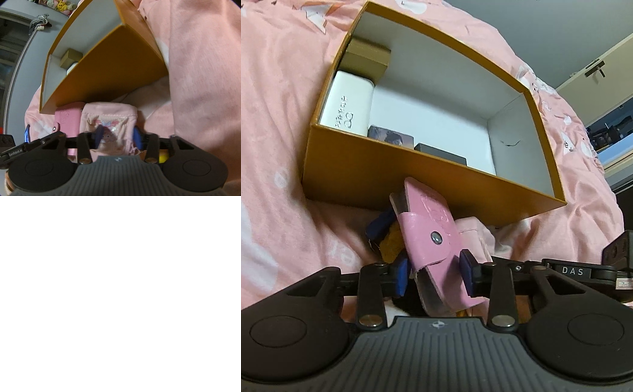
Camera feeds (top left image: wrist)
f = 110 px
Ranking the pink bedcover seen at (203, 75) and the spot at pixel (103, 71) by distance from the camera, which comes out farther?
I'd go with the spot at pixel (103, 71).

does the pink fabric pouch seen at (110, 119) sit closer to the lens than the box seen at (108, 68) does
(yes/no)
No

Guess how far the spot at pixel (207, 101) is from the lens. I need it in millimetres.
The depth is 71 mm.

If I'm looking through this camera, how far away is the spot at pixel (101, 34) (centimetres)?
Somewhere near 29.5 cm.

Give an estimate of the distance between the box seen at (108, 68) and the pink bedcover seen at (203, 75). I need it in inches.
Estimated: 3.9 in.

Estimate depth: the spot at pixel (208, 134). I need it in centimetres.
It's about 7.2 cm away.

